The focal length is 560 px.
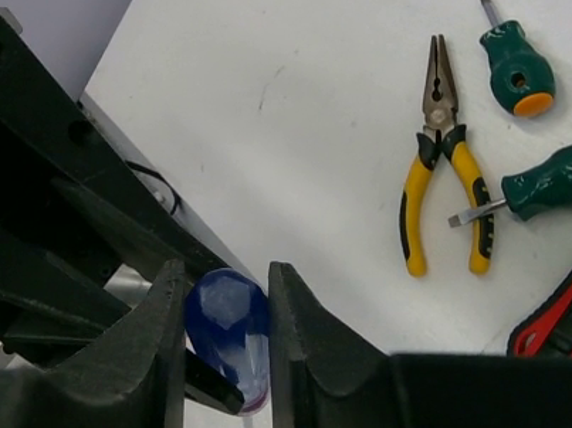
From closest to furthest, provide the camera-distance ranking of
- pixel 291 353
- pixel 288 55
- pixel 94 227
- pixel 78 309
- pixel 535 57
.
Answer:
pixel 291 353
pixel 78 309
pixel 94 227
pixel 535 57
pixel 288 55

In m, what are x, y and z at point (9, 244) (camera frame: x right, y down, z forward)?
(-0.072, 0.008, 0.140)

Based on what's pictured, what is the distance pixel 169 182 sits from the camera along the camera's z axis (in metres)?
0.537

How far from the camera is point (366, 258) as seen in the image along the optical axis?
0.404m

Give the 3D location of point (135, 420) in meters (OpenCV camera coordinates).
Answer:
(-0.018, 0.025, 0.068)

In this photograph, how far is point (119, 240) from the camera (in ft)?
0.549

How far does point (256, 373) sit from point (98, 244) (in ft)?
0.218

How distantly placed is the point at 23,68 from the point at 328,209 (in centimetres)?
30.0

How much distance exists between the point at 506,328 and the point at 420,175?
0.353 feet

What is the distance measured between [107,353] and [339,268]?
33.7 cm

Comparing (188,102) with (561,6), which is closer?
(561,6)

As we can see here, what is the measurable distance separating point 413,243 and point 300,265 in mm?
97

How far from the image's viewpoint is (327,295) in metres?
0.418

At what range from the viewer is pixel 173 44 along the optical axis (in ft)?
1.864

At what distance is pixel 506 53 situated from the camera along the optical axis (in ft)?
1.127

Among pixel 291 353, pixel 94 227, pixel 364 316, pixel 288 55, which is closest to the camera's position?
pixel 291 353

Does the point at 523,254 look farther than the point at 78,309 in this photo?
Yes

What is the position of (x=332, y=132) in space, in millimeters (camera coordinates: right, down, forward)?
(36, -64, 437)

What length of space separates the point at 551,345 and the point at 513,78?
0.151 metres

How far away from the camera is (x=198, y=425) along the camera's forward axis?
1.508 ft

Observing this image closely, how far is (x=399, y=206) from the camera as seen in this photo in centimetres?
39.6

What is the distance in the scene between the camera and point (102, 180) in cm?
15.8

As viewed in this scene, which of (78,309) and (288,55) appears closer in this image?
(78,309)
